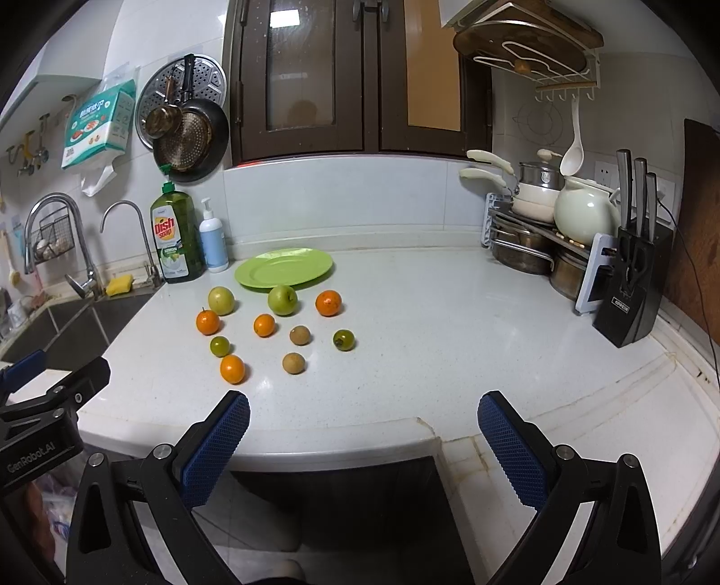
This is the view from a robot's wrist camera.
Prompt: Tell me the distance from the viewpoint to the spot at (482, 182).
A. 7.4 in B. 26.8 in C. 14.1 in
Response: B.

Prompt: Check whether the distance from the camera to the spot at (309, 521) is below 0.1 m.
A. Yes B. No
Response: B.

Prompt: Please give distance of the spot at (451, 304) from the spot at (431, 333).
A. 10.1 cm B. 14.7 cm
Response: A.

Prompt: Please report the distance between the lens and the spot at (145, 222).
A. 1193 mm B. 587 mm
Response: B.

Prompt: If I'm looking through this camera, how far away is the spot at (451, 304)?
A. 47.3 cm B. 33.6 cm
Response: A.

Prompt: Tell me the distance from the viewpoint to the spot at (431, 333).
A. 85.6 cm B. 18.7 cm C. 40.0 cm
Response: C.

